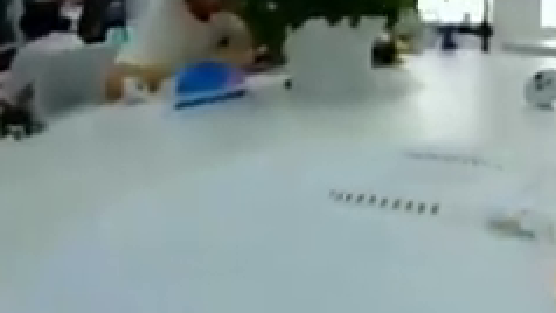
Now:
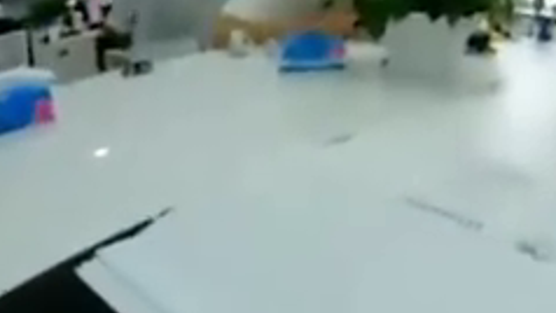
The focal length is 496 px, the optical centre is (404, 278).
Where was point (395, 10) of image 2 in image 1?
[292, 20]
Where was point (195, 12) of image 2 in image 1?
[91, 77]
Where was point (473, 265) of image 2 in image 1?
[440, 255]
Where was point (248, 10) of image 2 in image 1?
[140, 55]
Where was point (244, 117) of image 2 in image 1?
[137, 153]
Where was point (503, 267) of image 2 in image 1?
[481, 251]
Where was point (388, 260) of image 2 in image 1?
[323, 268]
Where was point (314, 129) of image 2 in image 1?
[215, 150]
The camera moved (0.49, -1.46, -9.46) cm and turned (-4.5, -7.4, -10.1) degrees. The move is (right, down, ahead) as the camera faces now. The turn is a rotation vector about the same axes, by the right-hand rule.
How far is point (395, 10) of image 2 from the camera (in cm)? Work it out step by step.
In image 1: (292, 20)
Lens distortion: too large to triangulate
Depth by eye ≈ 72.4 cm
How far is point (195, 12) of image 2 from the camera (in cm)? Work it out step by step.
In image 1: (91, 77)
Lens distortion: too large to triangulate
Depth by eye ≈ 194.6 cm
